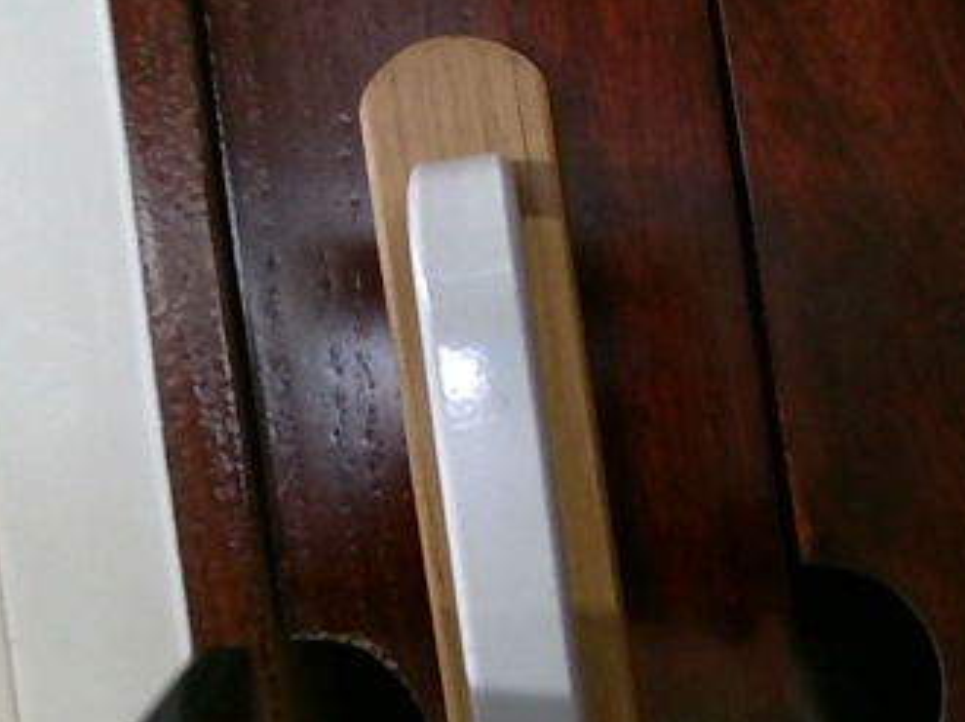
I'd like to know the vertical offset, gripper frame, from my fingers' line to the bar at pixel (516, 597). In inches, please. 0.5 inches up
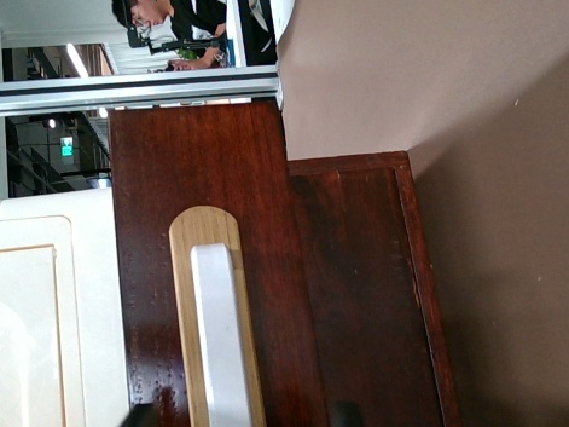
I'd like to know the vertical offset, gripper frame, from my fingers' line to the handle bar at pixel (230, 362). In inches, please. 0.6 inches up
